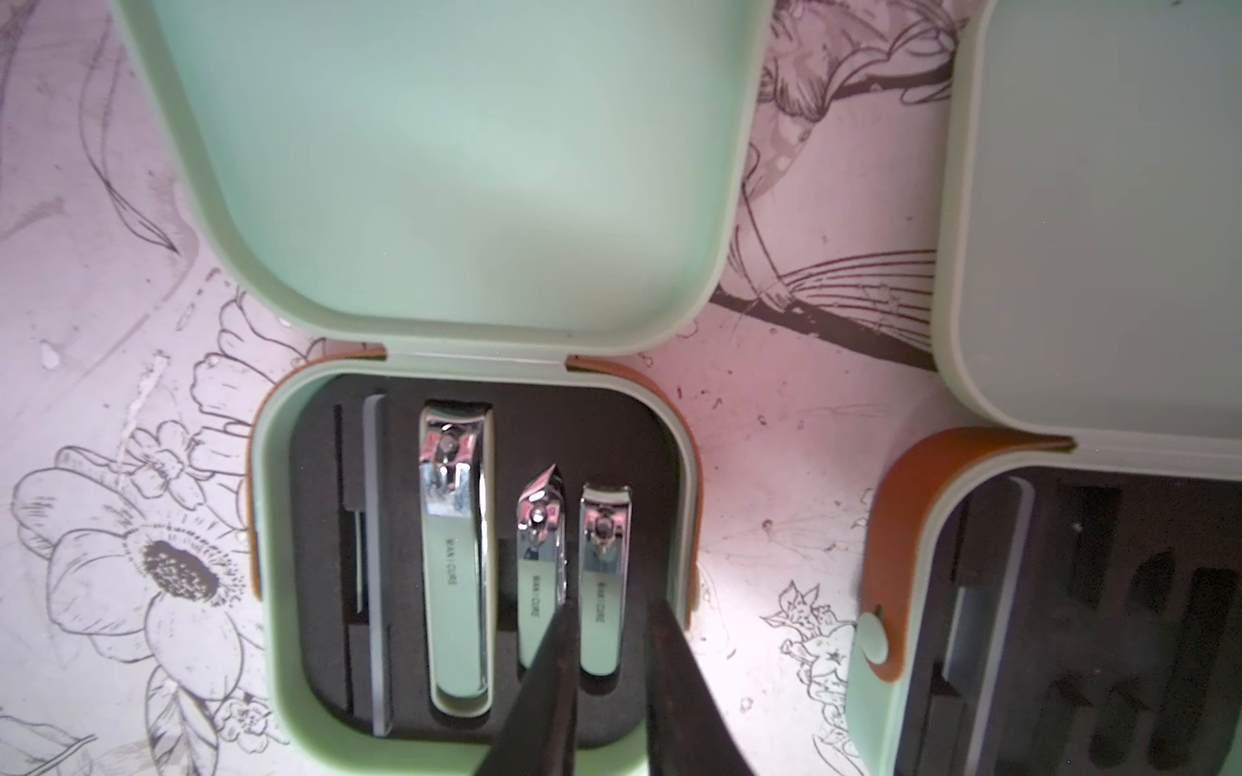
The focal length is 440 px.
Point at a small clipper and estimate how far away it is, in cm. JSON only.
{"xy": [541, 505], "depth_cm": 11.1}
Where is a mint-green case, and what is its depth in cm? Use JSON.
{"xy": [1089, 311], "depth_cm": 11.5}
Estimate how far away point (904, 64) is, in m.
0.11
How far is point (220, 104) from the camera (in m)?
0.08
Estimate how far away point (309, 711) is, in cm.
11.6
